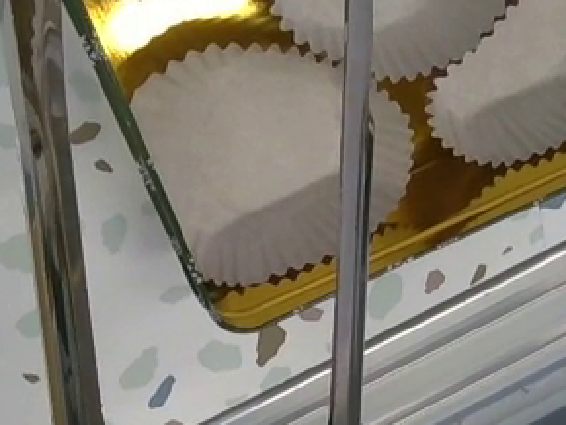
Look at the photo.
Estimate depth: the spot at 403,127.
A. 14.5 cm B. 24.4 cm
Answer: B.
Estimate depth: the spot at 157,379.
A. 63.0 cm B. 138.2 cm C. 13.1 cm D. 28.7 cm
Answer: D.
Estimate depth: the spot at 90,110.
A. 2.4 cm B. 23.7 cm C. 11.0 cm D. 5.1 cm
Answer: B.
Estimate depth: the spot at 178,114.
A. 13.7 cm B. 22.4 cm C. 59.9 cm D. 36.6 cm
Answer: B.
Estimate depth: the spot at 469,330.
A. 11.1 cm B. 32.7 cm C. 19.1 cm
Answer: B.
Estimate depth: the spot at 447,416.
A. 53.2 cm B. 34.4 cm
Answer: B.
